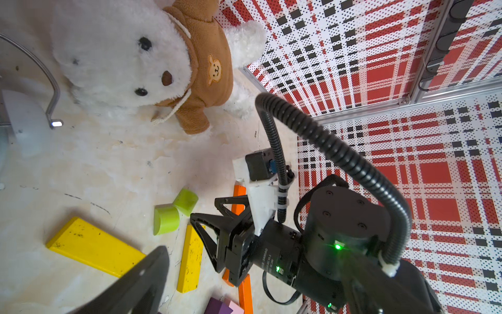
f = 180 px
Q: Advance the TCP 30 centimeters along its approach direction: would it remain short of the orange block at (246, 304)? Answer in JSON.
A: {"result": false}
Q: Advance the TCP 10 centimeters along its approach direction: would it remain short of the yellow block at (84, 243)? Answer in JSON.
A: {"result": false}
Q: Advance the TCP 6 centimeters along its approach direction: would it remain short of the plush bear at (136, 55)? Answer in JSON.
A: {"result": true}
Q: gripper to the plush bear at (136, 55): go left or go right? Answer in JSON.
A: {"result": "left"}
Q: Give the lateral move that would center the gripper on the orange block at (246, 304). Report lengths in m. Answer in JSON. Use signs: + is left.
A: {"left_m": 0.015}
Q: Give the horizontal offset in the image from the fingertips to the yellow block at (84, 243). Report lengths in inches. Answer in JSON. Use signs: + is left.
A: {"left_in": 6.7}
